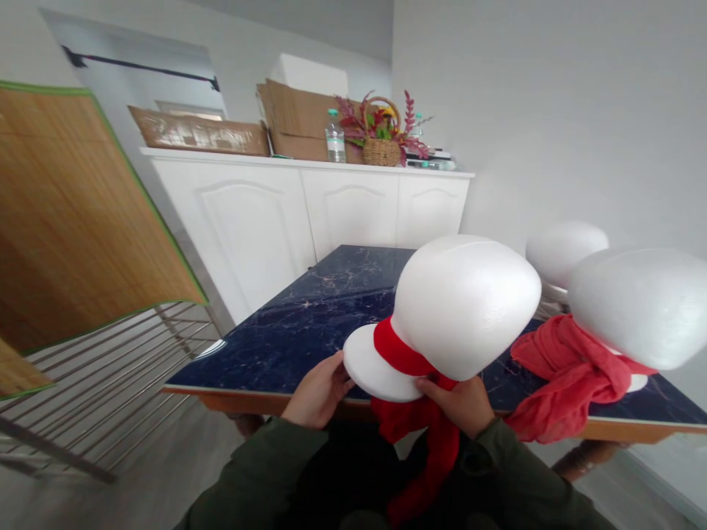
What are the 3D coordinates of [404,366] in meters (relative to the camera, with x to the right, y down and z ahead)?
(0.067, 0.177, 0.291)

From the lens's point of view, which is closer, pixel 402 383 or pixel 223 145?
pixel 402 383

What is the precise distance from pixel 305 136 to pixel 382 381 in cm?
110.4

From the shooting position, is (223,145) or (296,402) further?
(223,145)

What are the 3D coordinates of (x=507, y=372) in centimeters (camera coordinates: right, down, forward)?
(26.3, 24.8, 33.9)

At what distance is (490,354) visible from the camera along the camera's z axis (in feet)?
0.718

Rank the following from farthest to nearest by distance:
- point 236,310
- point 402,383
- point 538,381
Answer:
point 236,310, point 538,381, point 402,383

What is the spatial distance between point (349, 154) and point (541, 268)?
97.7cm

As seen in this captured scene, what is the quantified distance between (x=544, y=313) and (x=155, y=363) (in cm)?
173.7

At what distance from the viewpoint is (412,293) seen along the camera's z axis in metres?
0.269

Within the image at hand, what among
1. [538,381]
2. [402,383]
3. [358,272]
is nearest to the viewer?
[402,383]

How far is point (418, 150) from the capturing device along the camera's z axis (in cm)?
101.4

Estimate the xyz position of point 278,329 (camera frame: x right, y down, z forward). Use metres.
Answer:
(-0.145, 0.175, 0.520)

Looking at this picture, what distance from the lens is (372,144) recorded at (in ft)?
2.979

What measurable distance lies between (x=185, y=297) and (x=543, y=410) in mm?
1242

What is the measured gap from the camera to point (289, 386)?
0.379 metres

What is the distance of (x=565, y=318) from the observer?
338mm

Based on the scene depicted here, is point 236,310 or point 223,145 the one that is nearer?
point 223,145

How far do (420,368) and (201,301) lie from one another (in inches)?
42.43

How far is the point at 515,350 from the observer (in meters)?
0.377

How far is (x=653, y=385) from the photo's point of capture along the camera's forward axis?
26.8 cm

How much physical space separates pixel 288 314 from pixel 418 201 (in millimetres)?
877

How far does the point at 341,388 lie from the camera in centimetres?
34.4
